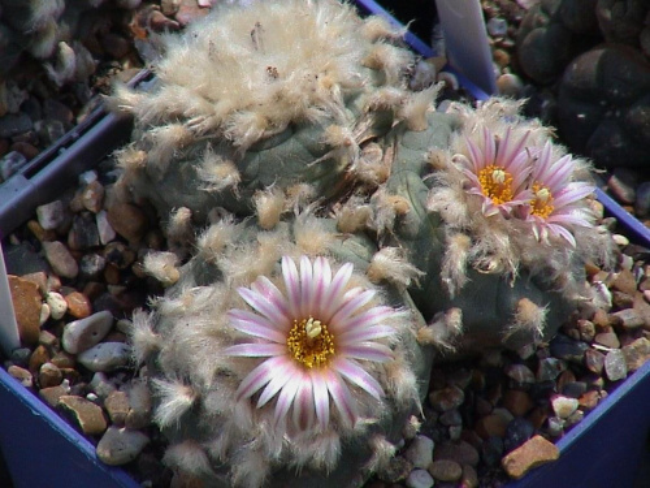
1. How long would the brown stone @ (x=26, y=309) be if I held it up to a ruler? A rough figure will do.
0.01 m
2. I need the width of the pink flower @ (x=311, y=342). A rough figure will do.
0.02 m
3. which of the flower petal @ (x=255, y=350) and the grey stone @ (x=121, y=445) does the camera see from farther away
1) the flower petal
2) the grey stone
2)
